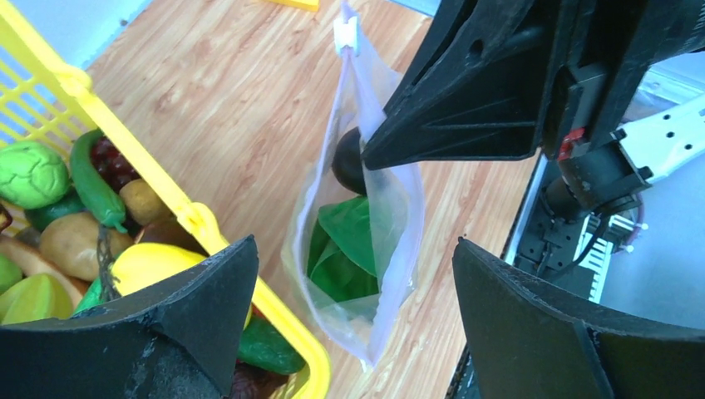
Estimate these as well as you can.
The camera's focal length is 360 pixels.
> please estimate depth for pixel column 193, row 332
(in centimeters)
It's about 8.9 cm away.
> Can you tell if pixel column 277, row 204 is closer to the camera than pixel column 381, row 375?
No
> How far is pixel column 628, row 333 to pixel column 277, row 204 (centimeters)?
That's roughly 47.8 cm.
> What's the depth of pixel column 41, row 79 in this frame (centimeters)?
Its depth is about 37.2 cm.
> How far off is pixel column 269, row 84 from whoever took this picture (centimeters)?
The camera is 57.4 cm from pixel column 269, row 84.
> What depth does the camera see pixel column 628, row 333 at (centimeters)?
5.6 cm or so.
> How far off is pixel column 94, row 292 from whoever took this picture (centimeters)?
The camera is 33.1 cm from pixel column 94, row 292.
